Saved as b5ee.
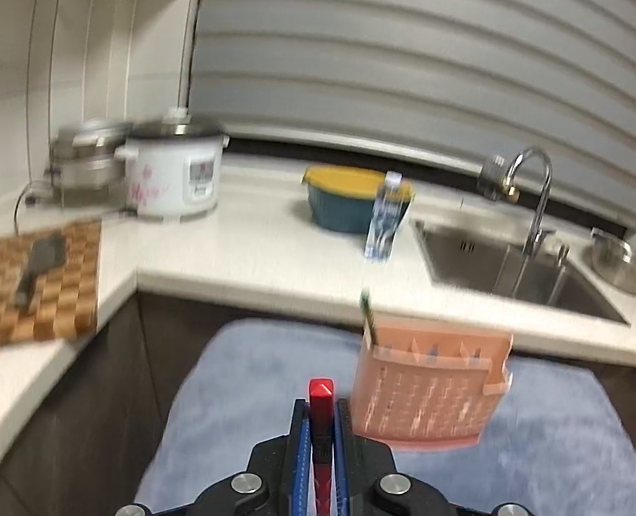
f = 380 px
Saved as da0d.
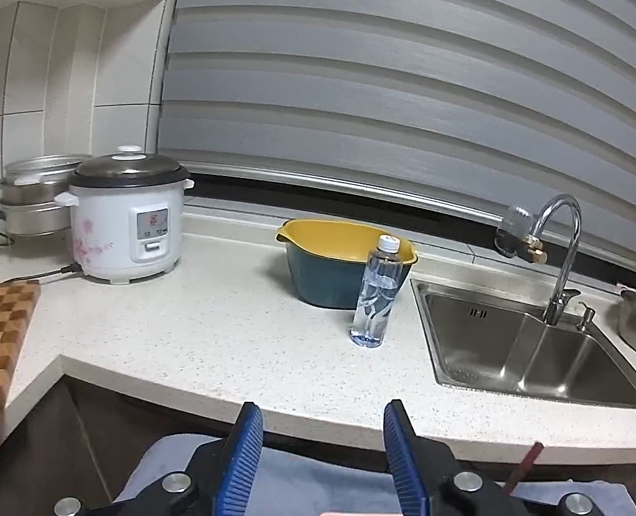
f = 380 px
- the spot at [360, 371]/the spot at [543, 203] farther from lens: the spot at [543, 203]
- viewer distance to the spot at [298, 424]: 440 millimetres
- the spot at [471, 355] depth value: 928 millimetres
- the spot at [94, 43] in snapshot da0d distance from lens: 820 millimetres
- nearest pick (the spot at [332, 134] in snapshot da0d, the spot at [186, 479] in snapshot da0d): the spot at [186, 479] in snapshot da0d
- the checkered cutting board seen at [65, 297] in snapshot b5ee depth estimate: 487 millimetres
